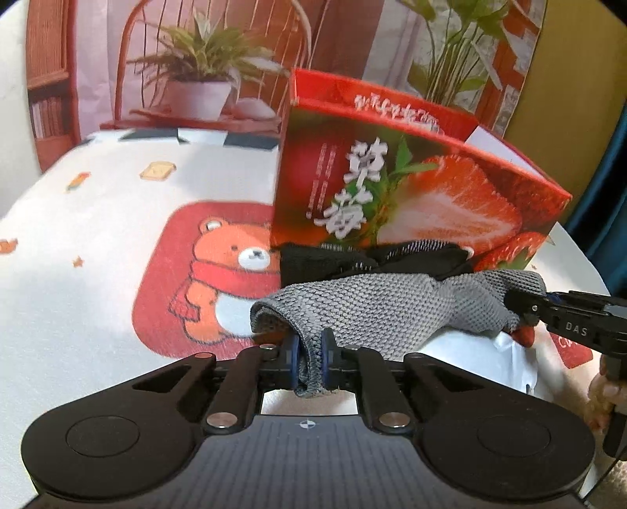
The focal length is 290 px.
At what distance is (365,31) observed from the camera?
16.58 inches

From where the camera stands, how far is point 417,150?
0.187 metres

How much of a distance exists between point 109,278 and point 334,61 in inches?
20.65

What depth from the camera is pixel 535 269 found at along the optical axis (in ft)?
1.026

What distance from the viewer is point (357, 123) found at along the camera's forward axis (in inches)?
6.85

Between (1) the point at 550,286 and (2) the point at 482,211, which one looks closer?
(2) the point at 482,211

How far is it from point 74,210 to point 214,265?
0.184m

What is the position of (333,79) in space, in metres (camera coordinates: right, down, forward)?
(0.030, -0.236, 0.330)

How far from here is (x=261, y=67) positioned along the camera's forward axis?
46.5cm

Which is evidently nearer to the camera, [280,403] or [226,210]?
[280,403]

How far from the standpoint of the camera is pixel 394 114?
365 mm

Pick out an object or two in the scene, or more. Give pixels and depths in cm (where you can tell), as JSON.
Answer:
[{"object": "black cloth", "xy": [352, 261], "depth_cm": 20.7}, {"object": "white packet", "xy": [469, 352], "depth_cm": 19.6}, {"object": "grey knitted cloth", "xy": [391, 309]}, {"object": "red strawberry box", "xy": [411, 188], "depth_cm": 20.8}]

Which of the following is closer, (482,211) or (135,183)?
(482,211)

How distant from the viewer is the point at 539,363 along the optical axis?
19.7 centimetres

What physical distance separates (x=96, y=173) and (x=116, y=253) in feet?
0.572

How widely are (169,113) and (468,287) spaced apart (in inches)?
24.07

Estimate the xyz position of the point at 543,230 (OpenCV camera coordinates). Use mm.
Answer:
(249, -31, 238)

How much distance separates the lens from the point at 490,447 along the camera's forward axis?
0.138 ft
